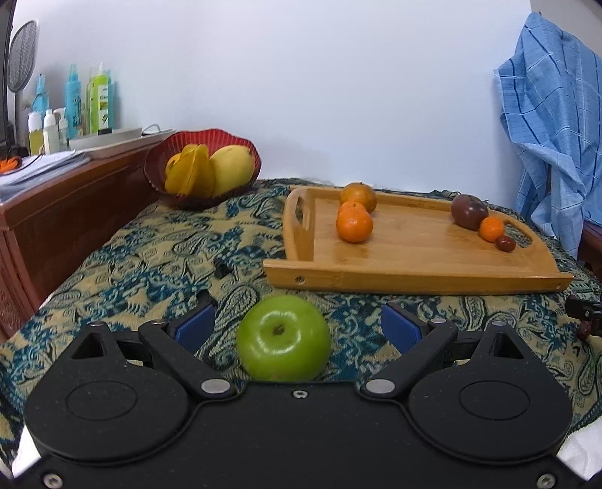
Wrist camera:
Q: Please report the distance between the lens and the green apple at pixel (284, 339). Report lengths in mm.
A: About 142 mm
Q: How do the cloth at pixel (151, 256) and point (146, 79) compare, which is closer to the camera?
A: The cloth at pixel (151, 256)
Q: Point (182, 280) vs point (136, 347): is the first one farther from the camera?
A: Yes
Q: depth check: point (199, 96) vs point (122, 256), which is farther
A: Point (199, 96)
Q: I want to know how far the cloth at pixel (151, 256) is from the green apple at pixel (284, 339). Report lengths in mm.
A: About 224 mm
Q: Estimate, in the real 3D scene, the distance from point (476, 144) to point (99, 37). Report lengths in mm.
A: About 1145 mm
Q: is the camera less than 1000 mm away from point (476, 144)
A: Yes
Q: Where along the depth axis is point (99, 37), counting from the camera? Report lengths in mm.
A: About 509 mm
